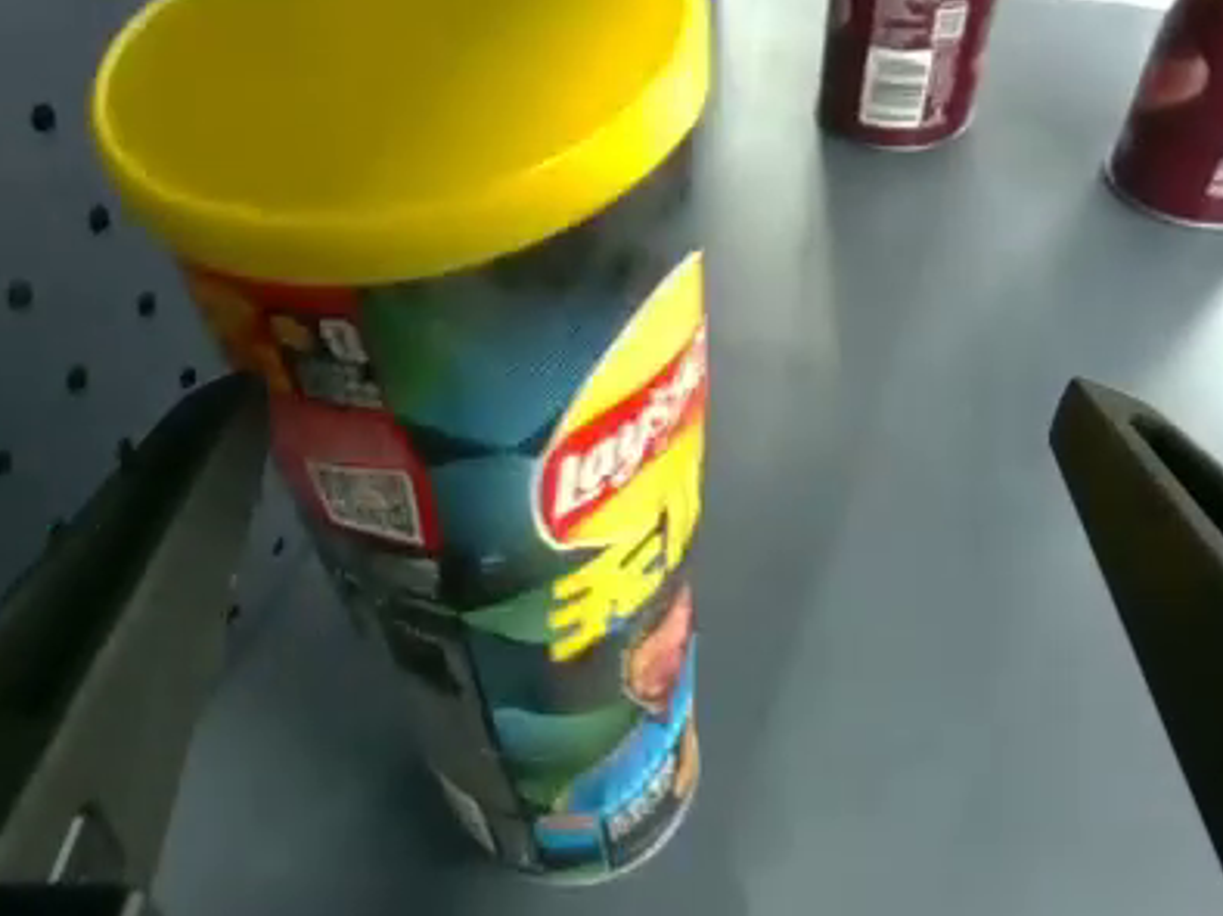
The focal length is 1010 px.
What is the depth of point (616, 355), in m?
0.120
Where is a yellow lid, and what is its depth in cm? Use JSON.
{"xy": [411, 82], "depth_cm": 10.5}
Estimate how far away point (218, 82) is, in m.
0.109
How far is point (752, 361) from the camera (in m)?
0.359
